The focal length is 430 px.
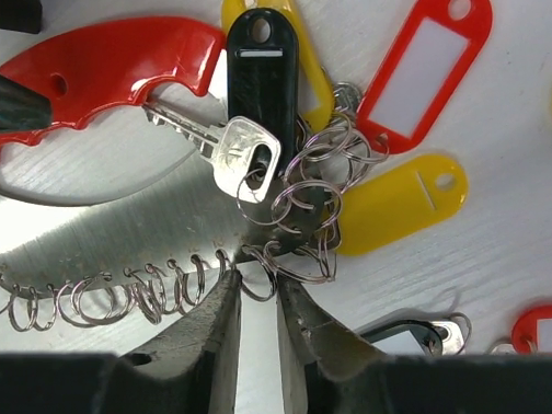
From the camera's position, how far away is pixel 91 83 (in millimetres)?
139

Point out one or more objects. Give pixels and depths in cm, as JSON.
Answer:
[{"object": "silver key", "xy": [231, 150], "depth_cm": 13.2}, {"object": "silver plate", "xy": [100, 228], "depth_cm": 16.3}]

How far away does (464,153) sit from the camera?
0.423ft

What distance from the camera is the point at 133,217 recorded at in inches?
6.20

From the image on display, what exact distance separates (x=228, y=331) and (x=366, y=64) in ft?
0.277

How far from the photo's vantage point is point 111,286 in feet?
0.563

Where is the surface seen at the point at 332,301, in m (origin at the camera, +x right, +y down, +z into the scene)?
(0.021, 0.035, 0.155)

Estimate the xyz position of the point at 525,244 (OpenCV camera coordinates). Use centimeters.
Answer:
(7.8, 1.2, 13.5)

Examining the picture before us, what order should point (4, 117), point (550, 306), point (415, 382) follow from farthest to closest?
point (550, 306) → point (4, 117) → point (415, 382)

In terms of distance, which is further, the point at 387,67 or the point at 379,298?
the point at 379,298

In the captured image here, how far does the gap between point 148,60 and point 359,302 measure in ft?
0.354

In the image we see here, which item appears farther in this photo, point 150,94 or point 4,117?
point 150,94

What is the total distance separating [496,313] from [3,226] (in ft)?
0.632

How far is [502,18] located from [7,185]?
0.179 metres

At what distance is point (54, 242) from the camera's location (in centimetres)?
17.1

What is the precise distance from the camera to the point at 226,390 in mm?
87

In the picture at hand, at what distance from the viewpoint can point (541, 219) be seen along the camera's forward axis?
0.131 metres

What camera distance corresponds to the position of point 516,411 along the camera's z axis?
0.101 ft
